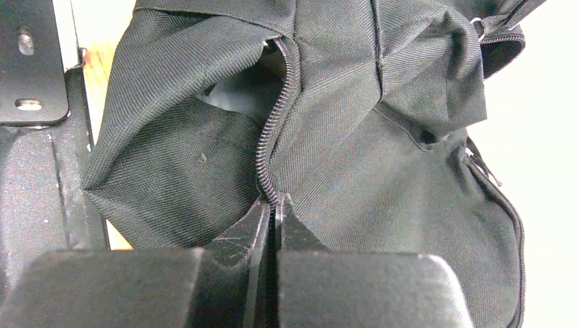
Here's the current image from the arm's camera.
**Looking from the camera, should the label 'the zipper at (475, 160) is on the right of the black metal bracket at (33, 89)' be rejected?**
no

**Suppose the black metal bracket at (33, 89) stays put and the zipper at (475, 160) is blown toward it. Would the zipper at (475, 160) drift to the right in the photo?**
no

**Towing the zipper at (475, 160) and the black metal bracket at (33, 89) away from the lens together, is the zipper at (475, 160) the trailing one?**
no

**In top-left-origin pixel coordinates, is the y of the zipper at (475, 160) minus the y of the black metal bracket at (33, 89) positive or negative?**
positive

